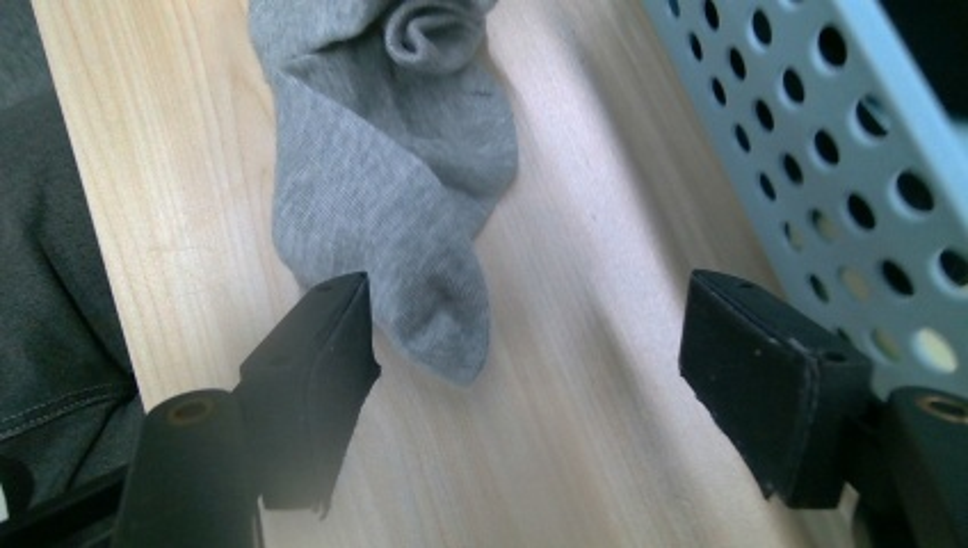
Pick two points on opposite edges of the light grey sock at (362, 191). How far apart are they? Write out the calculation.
Physical span ≈ 7.1 cm
Edge pixels: (277, 191), (501, 191)
Span in pixels = 501 - 277 = 224 px
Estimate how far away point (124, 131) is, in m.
0.19
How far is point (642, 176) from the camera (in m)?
0.16
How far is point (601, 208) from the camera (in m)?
0.16
